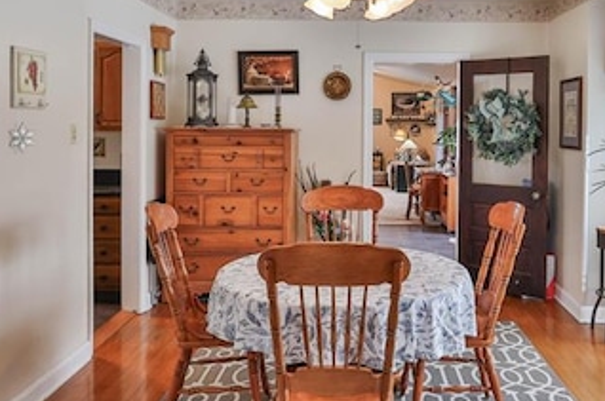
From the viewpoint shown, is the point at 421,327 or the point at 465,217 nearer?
the point at 421,327

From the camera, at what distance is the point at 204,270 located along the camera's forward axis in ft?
15.7

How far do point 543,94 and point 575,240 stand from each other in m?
1.19

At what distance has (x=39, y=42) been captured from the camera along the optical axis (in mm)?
3140

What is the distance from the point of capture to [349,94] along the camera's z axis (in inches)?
204

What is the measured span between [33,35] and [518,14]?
149 inches

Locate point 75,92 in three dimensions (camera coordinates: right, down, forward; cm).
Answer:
(-129, -64, 353)

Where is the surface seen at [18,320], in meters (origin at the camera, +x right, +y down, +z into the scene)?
(-1.37, 0.57, 3.15)

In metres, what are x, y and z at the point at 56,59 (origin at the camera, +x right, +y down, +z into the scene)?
(-1.32, -0.77, 3.31)

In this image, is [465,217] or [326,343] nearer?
[326,343]

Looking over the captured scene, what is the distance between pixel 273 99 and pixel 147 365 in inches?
96.9

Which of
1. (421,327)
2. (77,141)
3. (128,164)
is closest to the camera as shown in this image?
(421,327)

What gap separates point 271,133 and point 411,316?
2602 millimetres

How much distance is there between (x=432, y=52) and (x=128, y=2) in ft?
8.18

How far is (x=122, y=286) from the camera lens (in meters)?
4.86

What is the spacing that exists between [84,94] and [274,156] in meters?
1.51

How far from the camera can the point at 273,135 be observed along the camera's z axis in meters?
4.65

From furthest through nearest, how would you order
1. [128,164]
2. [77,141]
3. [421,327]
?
1. [128,164]
2. [77,141]
3. [421,327]

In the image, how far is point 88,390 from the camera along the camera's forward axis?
3462 millimetres

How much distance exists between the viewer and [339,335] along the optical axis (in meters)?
2.43

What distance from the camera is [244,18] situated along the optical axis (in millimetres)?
5108

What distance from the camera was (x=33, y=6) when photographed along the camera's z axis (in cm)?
308

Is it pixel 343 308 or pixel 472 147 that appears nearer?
pixel 343 308
